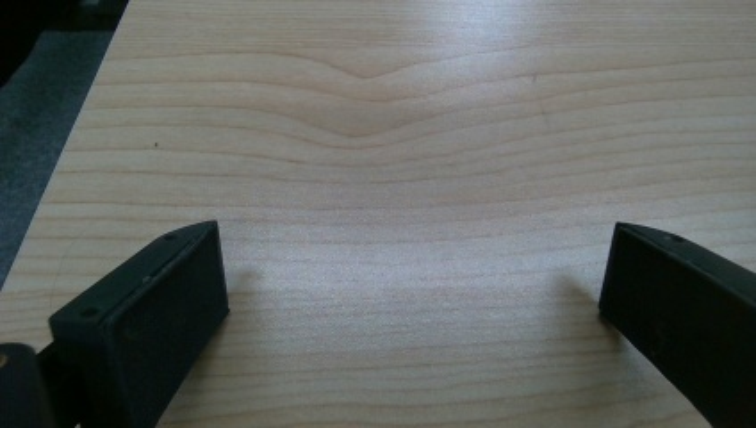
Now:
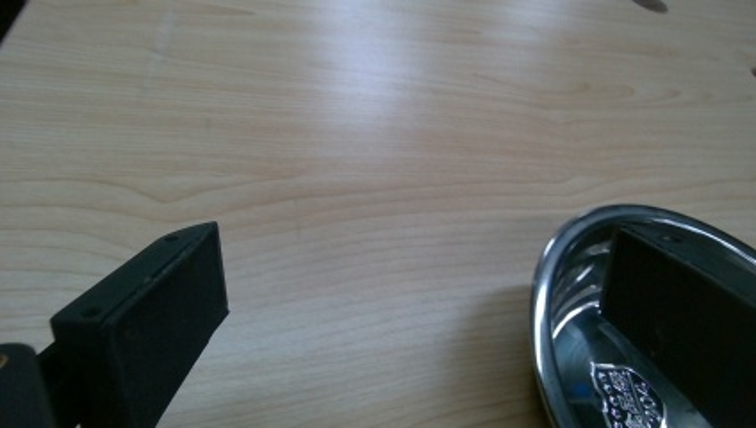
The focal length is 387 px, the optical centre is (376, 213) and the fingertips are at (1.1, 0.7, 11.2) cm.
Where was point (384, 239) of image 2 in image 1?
[673, 132]
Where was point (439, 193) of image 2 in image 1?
[749, 70]
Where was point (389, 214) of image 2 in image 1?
[674, 98]
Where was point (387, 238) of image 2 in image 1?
[678, 130]
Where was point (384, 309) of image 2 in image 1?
[693, 229]
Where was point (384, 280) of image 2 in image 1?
[685, 189]
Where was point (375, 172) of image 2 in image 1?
[640, 41]
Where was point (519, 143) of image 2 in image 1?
out of view
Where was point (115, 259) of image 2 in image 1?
[315, 144]
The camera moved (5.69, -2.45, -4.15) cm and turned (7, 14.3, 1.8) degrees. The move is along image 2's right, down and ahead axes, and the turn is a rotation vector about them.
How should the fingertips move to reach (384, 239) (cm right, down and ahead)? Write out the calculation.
Match in image 1: (673, 132)
Lens distortion: small
With the camera's turn undone = (673, 132) rotated by (-7, -14.3, -1.8) degrees = (537, 182)
Disparity in x = 537 − 384 = 153 px
Pixels from centre = 537 − 376 = 161 px
Depth = (focal length × move right − pixels from centre × move ahead) / disparity = (387 × 5.69 − 161 × (-4.15)) / 153 = (2202.03 − (-668.15)) / 153 = 2870.18 / 153 = 18.8 cm
Right of the camera = (x − centre x) × depth / focal length = (384 − 376) × 18.8 / 387 = 0.4 cm
Down from the camera = (y − centre y) × depth / focal length = (239 − 213) × 18.8 / 387 = 1.3 cm
From the fingertips = (right, down, depth) − fingertips = (0.4, 1.3, 18.8) − (1.1, 0.7, 11.2) = (-0.7, 0.6, 7.6) cm
Would closing now pinch that exact spot? no
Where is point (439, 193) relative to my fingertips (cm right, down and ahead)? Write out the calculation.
Match in image 1: (749, 70)
Lens distortion: small
With the camera's turn undone = (749, 70) rotated by (-7, -14.3, -1.8) degrees = (585, 133)
Disparity in x = 585 − 439 = 146 px
Pixels from centre = 585 − 376 = 209 px
Depth = (focal length × move right − pixels from centre × move ahead) / disparity = (387 × 5.69 − 209 × (-4.15)) / 146 = (2202.03 − (-867.35)) / 146 = 3069.38 / 146 = 21.0 cm
Right of the camera = (x − centre x) × depth / focal length = (439 − 376) × 21.0 / 387 = 3.4 cm
Down from the camera = (y − centre y) × depth / focal length = (193 − 213) × 21.0 / 387 = -1.1 cm
From the fingertips = (right, down, depth) − fingertips = (3.4, -1.1, 21.0) − (1.1, 0.7, 11.2) = (2.3, -1.8, 9.8) cm
Would closing now pinch that exact spot? no
